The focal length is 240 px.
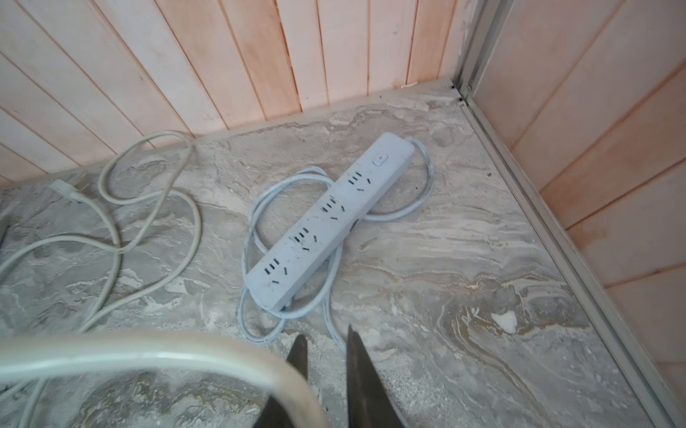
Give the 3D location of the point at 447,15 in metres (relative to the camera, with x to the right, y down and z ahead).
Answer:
(0.162, -0.250, 0.326)

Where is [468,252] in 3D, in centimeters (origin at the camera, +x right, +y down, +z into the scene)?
(15.3, 4.3, 26.2)

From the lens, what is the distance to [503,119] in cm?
34.2

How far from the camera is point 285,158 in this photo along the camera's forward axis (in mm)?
359

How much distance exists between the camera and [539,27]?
10.60 inches

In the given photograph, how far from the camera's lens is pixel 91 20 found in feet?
0.937

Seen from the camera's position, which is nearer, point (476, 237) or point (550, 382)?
point (550, 382)

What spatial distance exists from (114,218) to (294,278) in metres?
0.309

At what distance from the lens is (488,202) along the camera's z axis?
0.285m

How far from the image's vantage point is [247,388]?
0.232m

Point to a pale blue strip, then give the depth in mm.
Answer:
(331, 222), 252 mm

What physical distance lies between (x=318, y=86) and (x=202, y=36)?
0.168 m

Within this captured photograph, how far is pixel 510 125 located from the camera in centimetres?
33.4

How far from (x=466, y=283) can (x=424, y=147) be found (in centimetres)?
16.3

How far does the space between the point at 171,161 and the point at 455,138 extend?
0.437 metres

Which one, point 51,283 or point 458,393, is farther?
point 51,283

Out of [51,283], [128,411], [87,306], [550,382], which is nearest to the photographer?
[550,382]

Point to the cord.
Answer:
(148, 352)

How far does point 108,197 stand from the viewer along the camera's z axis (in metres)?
0.367
